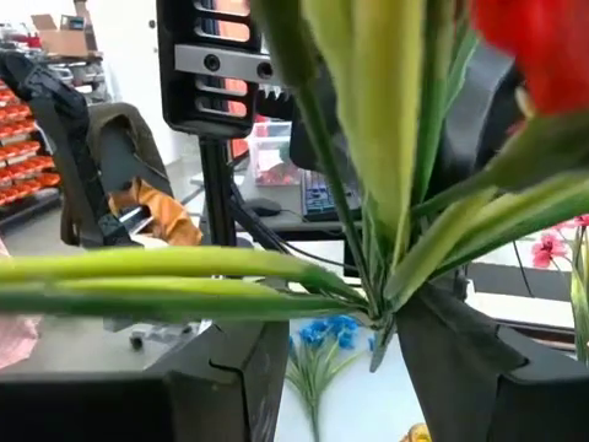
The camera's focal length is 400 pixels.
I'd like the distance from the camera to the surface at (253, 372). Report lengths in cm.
Approximately 6.4cm
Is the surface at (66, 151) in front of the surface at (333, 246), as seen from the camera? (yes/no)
Yes
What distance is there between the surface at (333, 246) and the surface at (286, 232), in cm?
Approximately 12.0cm
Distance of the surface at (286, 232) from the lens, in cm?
Approximately 96.9cm
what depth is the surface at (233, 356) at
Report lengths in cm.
Approximately 6.2cm
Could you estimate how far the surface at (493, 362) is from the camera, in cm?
Approximately 5.9cm
